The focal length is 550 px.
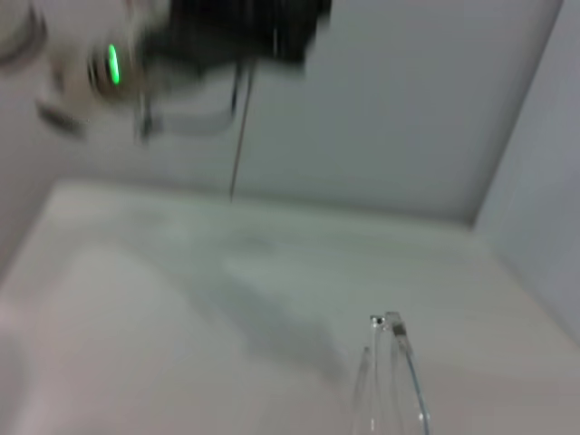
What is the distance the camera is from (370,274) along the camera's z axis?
687 mm

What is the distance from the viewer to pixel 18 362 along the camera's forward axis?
0.439 metres

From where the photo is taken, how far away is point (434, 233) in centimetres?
82.5

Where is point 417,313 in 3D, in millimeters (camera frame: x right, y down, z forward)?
(138, 108, 629)

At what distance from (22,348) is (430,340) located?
39.3 centimetres

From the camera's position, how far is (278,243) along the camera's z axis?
70.2 centimetres

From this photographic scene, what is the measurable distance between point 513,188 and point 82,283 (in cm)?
56.7

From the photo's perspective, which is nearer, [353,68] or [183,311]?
[183,311]

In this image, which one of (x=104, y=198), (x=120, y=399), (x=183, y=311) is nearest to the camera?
(x=120, y=399)

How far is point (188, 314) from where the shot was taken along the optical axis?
1.786 feet

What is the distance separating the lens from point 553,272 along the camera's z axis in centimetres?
67.8

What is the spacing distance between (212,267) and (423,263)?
28.7cm

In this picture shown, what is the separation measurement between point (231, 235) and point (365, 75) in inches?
10.62

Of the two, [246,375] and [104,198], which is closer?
[246,375]

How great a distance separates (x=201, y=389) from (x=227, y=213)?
321 millimetres

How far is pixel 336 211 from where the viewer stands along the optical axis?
0.819 m

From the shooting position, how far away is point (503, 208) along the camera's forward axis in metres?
0.786

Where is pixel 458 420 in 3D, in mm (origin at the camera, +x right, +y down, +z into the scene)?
(147, 182, 502)

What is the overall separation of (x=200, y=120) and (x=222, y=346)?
33.2 centimetres

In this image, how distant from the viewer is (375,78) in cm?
71.7

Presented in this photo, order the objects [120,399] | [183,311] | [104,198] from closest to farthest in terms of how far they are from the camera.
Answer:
1. [120,399]
2. [183,311]
3. [104,198]

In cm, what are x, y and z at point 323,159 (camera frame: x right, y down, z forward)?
(3.8, -8.5, 77.3)

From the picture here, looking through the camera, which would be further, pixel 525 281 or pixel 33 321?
pixel 525 281
